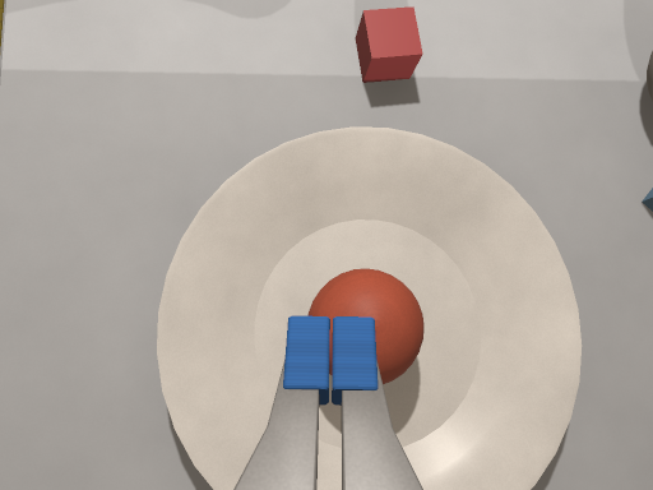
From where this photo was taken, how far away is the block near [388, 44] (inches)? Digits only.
12.0
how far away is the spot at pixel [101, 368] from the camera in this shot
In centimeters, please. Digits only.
28.4
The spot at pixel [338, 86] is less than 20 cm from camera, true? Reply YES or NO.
NO
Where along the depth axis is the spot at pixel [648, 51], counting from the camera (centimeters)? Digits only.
35.2
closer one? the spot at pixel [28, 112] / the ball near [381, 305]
ball near [381, 305]
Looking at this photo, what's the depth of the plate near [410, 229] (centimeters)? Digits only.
31.0
